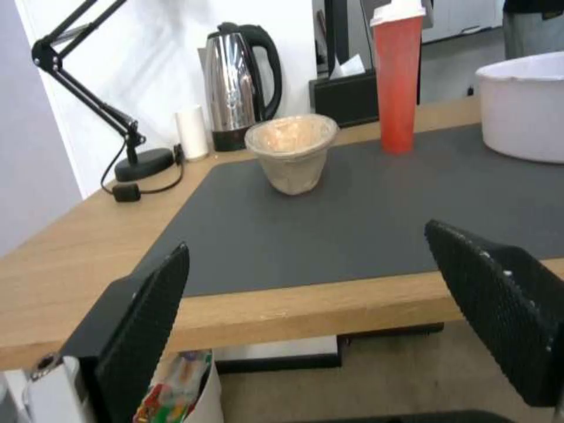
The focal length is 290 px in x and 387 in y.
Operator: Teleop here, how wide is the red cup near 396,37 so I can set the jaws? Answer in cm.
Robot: 6.5 cm or so.
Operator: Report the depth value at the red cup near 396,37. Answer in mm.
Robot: The depth is 465 mm.
